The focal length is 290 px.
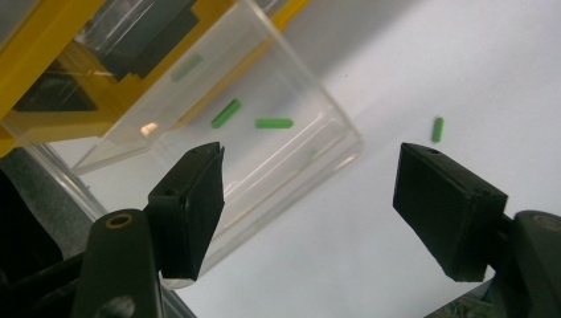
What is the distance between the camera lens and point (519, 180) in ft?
0.973

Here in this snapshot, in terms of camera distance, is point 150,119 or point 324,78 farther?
point 324,78

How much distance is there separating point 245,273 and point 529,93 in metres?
0.361

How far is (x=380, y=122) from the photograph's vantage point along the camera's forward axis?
304 millimetres

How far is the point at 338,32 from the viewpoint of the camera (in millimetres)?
293

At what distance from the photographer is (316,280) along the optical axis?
1.120 feet

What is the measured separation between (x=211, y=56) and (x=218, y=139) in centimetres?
19.3

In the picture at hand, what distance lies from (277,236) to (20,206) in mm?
1246

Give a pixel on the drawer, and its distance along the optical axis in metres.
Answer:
(218, 126), 0.325 metres

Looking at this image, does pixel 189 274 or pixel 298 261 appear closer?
pixel 189 274

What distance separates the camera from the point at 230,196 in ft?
1.107

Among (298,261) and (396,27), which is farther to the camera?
(298,261)

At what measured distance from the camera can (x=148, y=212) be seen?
72 millimetres

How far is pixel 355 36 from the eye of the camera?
292 mm

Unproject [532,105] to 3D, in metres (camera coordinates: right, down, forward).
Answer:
(0.250, -0.053, 0.283)

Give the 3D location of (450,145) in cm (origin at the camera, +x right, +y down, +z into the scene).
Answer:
(17.7, -1.5, 29.9)

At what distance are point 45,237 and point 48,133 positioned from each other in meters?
1.287

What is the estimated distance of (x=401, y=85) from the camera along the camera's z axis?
0.295 meters
